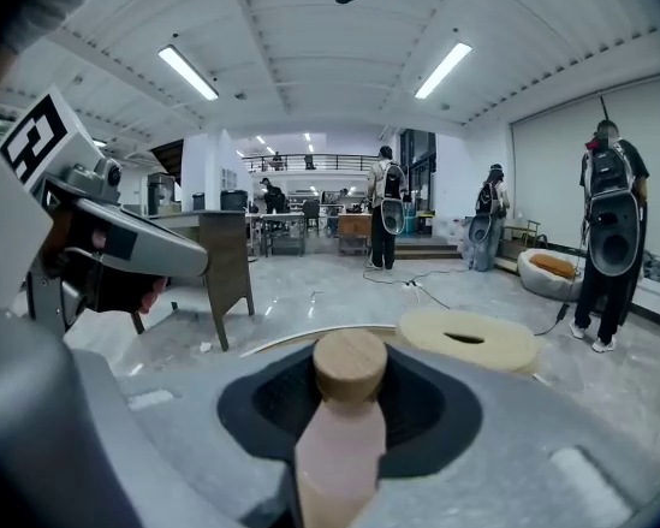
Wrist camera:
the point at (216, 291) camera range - 94.1 cm
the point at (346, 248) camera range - 356.9 cm
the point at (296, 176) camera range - 582.0 cm
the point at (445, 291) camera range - 167.5 cm
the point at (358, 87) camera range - 225.4 cm
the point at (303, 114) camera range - 304.8 cm
